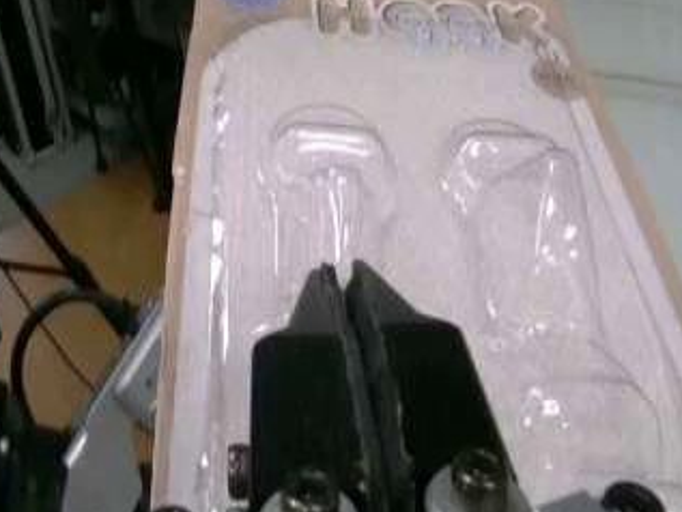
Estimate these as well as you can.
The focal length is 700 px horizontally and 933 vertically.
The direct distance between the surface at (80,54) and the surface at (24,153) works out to 74.0 cm.
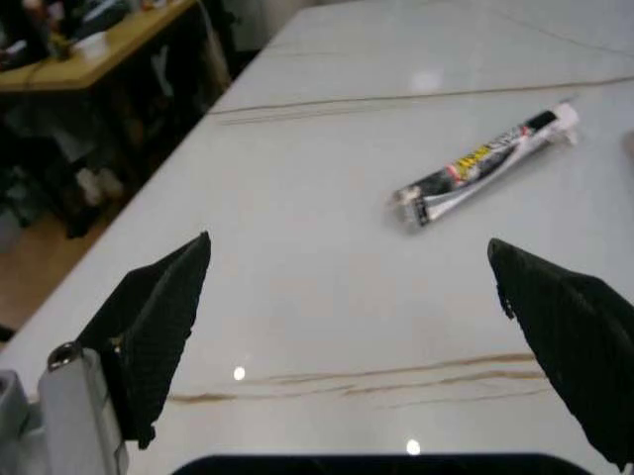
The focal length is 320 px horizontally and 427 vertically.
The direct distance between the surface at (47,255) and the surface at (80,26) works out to 109.3 cm.
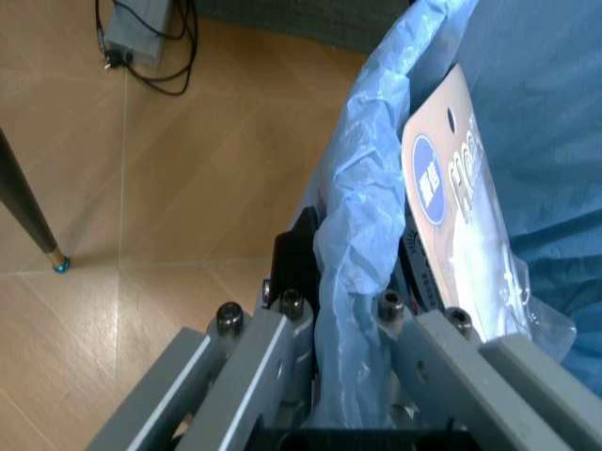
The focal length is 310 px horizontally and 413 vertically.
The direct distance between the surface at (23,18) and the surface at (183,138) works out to 46.6 cm.
